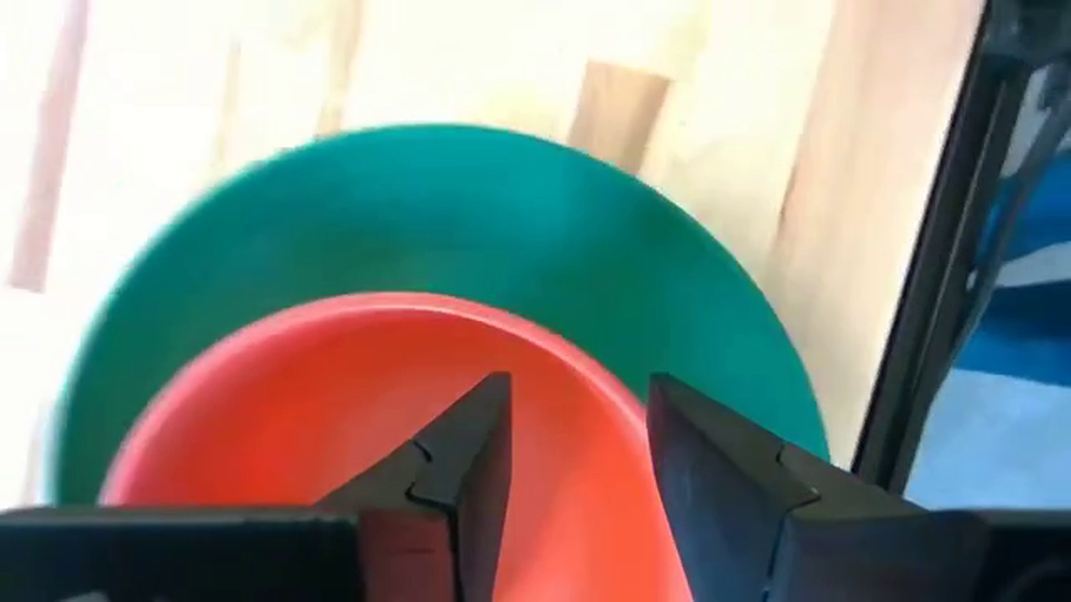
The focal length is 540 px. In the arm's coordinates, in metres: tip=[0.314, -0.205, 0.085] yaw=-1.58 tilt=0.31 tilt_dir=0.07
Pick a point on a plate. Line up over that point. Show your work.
Plate: at (419, 199)
Going straight down, the gripper lands at: (574, 348)
Offset right in the picture ≈ -0.052 m
Offset up in the picture ≈ 0.053 m
Picture right, in the arm's axes = (cos(yaw), sin(yaw)) = (cos(-1.58), sin(-1.58)) = (-0.009, -1.000)
Picture up, in the arm's axes = (-sin(yaw), cos(yaw)) = (1.000, -0.009)
Move = offset right × picture right + offset up × picture up = -0.052 × (-0.009, -1.000) + 0.053 × (1.000, -0.009) = (0.053, 0.052) m
Goal = tip + move = (0.314, -0.205) + (0.053, 0.052) = (0.367, -0.153) m
Length of the move = √(0.053² + 0.052²) = 0.074 m
Lined up before the move (within 0.02 m)? 0.074 ≥ 0.02, so no
